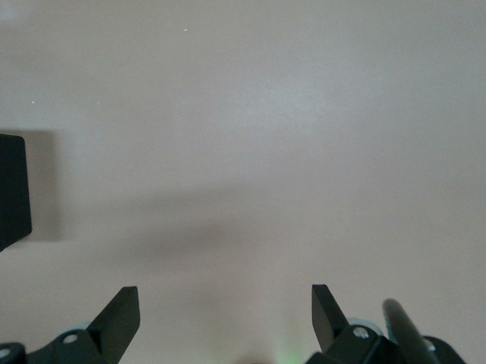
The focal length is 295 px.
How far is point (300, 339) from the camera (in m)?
0.712
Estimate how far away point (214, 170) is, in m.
0.655
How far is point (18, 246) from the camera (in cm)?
67.9
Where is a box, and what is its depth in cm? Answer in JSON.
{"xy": [11, 190], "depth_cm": 59.0}
